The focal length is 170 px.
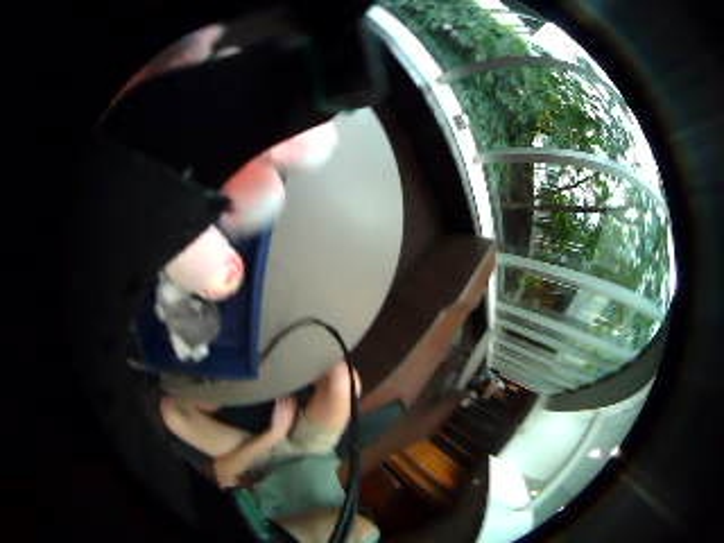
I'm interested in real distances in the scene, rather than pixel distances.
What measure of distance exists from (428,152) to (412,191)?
12.55 inches

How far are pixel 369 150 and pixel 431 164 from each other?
983 mm

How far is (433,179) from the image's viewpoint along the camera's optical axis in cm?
124.8

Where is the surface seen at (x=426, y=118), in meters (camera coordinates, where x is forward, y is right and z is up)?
(0.846, 0.376, 0.914)

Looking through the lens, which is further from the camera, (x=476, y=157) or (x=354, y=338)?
(x=476, y=157)

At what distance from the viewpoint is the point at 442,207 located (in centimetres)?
139.5

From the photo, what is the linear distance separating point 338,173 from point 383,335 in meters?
0.899

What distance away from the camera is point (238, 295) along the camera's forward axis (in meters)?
0.289

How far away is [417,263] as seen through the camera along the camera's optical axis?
4.388 ft

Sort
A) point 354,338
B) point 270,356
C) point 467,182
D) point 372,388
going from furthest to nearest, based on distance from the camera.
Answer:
1. point 467,182
2. point 372,388
3. point 354,338
4. point 270,356

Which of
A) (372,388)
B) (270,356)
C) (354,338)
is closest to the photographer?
(270,356)

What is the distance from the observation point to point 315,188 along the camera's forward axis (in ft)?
1.160

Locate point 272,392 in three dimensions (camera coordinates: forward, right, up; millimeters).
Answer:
(366, -271, -374)

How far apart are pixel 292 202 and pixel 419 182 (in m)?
1.141

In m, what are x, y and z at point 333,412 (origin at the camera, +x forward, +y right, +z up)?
(0.416, -0.107, -0.477)

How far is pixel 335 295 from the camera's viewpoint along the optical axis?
43.6 cm

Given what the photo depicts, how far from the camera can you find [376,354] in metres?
0.890

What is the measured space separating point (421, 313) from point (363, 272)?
2.137ft

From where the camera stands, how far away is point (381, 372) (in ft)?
2.579

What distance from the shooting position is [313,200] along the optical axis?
35.6cm

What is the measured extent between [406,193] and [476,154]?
79.2cm

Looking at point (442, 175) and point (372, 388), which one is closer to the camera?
point (372, 388)

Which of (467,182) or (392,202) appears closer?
(392,202)
